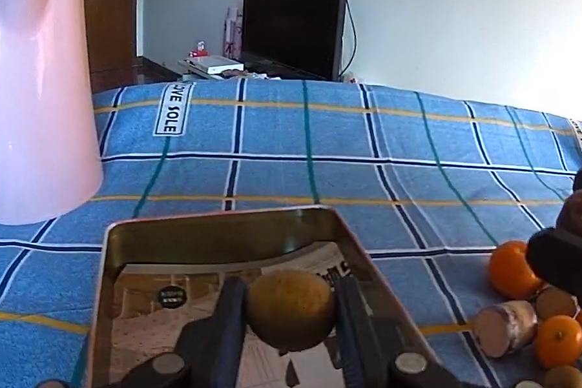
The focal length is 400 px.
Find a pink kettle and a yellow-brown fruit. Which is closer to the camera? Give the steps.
Pink kettle: pixel (27, 90), depth ~ 25.0 cm
Yellow-brown fruit: pixel (290, 308), depth ~ 10.4 cm
Compare the depths: 10.4 < 25.0
Closer: yellow-brown fruit
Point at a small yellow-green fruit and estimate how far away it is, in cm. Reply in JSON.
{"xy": [564, 387], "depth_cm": 16.2}
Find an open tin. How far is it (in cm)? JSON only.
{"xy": [237, 226], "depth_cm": 25.3}
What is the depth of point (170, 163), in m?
0.396
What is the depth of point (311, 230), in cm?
26.8
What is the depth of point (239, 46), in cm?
230.8
